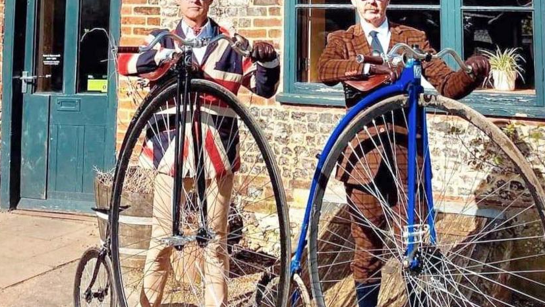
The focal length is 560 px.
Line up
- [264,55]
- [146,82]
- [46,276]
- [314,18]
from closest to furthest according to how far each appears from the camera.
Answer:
[264,55] < [146,82] < [46,276] < [314,18]

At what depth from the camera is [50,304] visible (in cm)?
351

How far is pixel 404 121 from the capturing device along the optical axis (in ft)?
8.16

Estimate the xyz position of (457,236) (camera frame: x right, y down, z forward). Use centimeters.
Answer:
(109, 49, 334)

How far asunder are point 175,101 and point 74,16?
11.7ft

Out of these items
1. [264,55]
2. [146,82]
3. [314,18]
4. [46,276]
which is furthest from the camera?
[314,18]

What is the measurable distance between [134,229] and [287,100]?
5.28ft

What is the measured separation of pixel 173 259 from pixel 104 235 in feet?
3.78

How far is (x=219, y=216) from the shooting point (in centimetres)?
269

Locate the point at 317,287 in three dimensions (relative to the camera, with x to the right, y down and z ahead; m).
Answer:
(0.18, 0.53, 2.25)

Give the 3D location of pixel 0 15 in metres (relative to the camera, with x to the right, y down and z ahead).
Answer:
(-2.67, -1.35, 5.49)

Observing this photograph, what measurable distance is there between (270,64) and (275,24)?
7.26 ft

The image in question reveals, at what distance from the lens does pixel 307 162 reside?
179 inches

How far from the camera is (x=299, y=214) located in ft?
14.8

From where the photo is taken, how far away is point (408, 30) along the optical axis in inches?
104

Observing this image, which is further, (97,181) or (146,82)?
(97,181)

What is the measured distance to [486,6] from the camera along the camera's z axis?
4.21 m

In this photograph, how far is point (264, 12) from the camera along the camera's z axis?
4.68m

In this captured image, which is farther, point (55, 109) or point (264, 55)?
point (55, 109)

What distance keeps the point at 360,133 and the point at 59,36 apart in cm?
413

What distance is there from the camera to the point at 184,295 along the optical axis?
3.07 metres

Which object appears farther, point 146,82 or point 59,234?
point 59,234

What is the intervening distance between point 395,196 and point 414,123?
47 cm
